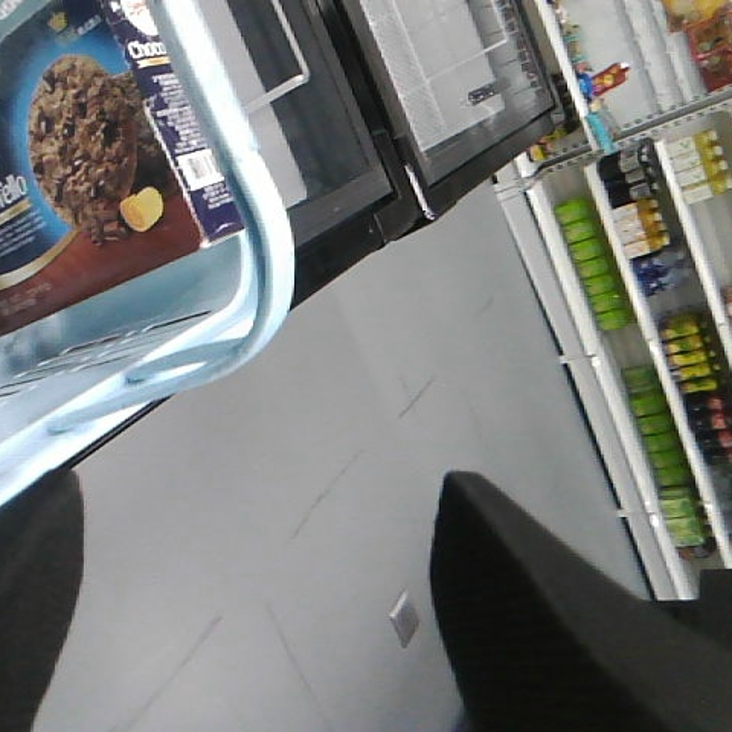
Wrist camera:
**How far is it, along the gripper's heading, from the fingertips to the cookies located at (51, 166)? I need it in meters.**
0.240

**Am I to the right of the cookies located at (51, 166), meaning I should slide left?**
Yes

